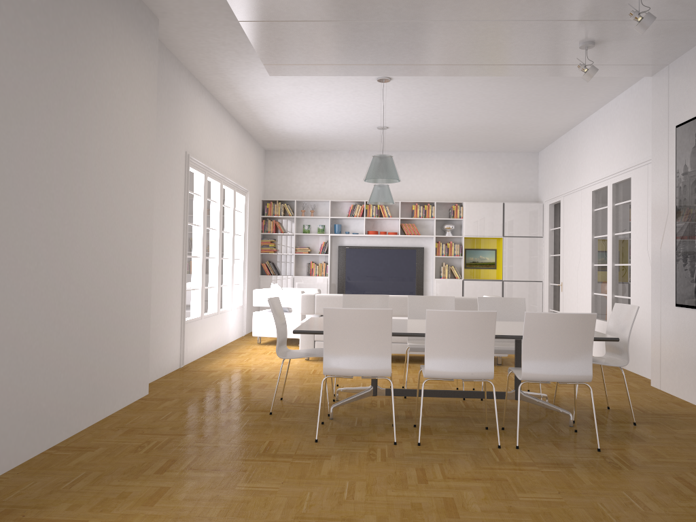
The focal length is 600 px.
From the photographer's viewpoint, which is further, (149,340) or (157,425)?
(149,340)

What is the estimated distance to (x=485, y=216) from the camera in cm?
1136

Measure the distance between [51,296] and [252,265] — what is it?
7046mm

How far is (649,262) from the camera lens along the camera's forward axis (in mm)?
6871

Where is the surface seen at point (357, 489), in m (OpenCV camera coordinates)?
(0.05, 1.31, 3.27)

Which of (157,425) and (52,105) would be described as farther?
(157,425)

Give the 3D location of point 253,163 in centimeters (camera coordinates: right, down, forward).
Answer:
(-171, -153, 1085)

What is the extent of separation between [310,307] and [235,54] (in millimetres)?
3153

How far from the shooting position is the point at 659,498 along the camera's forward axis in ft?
10.5

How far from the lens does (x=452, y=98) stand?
26.6 feet

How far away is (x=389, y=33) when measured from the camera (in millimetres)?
5457

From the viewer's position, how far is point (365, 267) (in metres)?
11.7

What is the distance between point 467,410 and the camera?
5.13 meters

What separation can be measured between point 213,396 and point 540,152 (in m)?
8.48

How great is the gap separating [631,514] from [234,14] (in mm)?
4947

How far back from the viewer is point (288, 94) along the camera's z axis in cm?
805

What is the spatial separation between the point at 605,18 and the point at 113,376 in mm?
5002

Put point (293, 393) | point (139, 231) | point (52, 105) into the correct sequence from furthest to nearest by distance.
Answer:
point (293, 393)
point (139, 231)
point (52, 105)

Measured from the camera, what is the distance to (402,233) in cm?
1173

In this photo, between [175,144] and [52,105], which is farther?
[175,144]

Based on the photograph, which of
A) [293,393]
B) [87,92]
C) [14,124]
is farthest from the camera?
[293,393]

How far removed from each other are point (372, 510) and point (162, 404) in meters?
2.78

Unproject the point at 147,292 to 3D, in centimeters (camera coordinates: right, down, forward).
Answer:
(-183, 40, 551)
